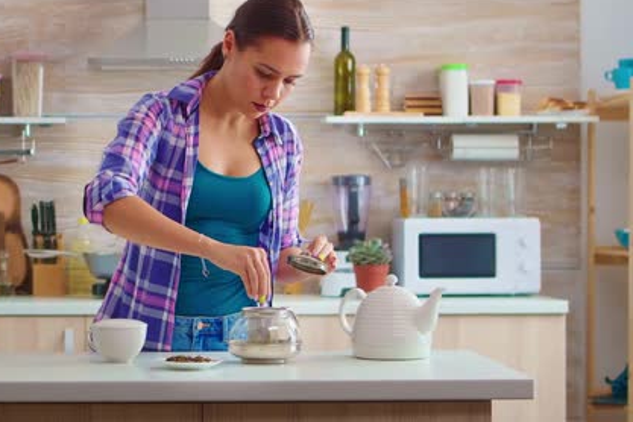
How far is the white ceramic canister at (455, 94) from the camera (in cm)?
461.7
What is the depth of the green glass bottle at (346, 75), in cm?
464.8
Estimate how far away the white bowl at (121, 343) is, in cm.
233.6
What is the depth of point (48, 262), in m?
4.52
